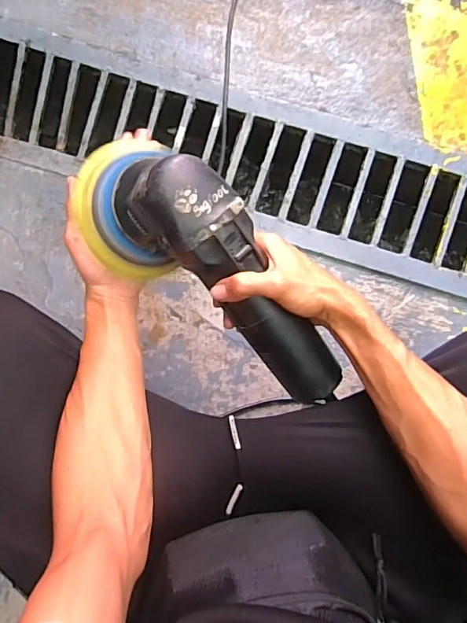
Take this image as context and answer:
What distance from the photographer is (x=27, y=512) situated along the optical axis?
433mm

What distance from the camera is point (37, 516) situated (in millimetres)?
433

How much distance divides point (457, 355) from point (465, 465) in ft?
0.378

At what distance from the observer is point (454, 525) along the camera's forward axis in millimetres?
385

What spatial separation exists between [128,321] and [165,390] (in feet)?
0.996

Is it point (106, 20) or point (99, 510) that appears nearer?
point (99, 510)

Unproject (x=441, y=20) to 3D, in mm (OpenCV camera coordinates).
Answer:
(355, -497, 810)

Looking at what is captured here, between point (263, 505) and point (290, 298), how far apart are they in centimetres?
22.3

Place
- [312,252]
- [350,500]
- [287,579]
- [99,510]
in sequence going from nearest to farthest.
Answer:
[99,510] < [287,579] < [350,500] < [312,252]

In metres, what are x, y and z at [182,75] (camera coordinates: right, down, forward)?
(-0.088, -0.407, 0.820)

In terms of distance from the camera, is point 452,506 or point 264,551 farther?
point 264,551

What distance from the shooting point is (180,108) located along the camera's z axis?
827 millimetres

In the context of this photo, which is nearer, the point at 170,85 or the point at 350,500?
the point at 350,500

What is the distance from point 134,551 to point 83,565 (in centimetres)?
6.1

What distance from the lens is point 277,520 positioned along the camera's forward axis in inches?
19.11

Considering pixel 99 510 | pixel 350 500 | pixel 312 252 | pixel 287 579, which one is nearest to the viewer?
pixel 99 510

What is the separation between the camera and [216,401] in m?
0.784

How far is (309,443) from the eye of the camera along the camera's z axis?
48.7 centimetres

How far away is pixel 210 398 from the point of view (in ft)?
2.576

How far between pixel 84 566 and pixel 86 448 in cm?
10.7

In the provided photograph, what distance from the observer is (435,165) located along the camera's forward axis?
781 mm

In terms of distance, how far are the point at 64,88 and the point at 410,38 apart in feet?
1.992

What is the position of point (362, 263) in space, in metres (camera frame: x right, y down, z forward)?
(0.217, -0.080, 0.800)
